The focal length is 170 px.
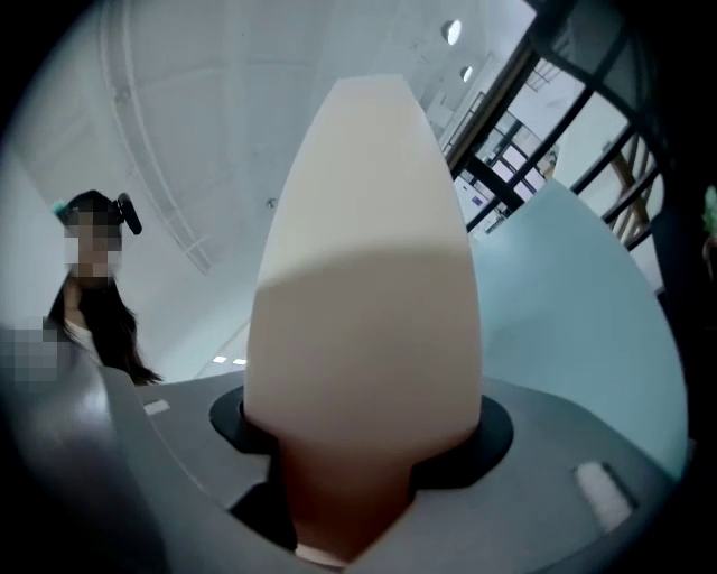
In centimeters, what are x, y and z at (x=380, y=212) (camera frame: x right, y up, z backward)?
(0.9, 3.2, -7.5)

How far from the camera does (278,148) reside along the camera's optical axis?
2.142 m

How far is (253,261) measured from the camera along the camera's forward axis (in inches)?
104.59

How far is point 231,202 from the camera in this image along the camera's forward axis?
6.681 ft

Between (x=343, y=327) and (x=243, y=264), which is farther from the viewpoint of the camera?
(x=243, y=264)

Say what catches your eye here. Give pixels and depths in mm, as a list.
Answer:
- folder [369,279]: 66 mm

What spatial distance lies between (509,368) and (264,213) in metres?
3.155

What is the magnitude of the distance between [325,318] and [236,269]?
3.188 m

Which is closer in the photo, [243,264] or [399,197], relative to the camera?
[399,197]

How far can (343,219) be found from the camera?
74 millimetres

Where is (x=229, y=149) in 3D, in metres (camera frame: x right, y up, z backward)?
(-1.852, 1.861, -1.667)

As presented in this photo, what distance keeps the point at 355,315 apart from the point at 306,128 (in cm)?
359.3

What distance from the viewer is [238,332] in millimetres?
2887

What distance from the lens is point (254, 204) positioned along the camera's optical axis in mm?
2299

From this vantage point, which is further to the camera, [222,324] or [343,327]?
[222,324]

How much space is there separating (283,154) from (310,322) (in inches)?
128.33

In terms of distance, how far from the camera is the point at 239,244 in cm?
237.0

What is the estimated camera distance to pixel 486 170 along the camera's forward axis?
428 mm
